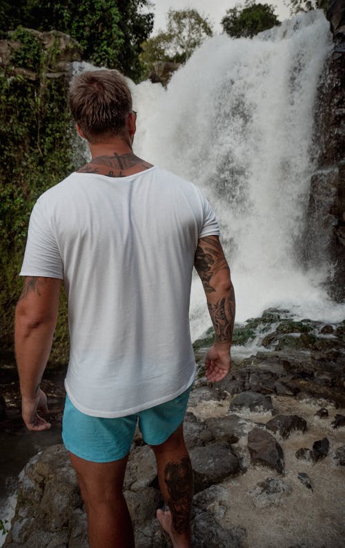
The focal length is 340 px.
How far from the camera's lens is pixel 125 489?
7.68 ft

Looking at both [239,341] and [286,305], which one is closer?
[239,341]

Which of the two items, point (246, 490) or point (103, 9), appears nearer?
point (246, 490)

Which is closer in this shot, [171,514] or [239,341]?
[171,514]

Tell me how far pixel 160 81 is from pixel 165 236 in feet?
46.7

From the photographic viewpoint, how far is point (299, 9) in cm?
1855

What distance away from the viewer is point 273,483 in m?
2.22

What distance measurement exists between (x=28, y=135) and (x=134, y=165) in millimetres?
7758

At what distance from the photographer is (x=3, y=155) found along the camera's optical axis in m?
7.57

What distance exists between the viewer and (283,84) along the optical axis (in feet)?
29.2

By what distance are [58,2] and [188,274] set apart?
13.0 m

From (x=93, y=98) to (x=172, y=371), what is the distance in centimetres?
106

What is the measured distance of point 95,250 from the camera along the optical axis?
1146 millimetres

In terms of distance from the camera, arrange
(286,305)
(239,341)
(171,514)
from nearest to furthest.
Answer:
(171,514), (239,341), (286,305)

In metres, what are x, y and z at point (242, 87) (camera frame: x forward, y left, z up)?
(9.05, -1.88, 4.99)

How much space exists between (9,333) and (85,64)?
674 cm

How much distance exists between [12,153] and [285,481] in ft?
26.5

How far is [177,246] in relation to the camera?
1.29m

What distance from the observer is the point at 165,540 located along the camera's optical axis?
194cm

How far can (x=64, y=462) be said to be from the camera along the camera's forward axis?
8.95ft

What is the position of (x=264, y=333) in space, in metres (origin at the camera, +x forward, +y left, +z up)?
(5.89, -1.60, -1.05)

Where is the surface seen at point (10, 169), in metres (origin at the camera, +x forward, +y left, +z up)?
(7.66, 3.68, 2.38)

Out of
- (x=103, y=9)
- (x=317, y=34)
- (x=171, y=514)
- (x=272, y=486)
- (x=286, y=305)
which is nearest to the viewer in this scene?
(x=171, y=514)
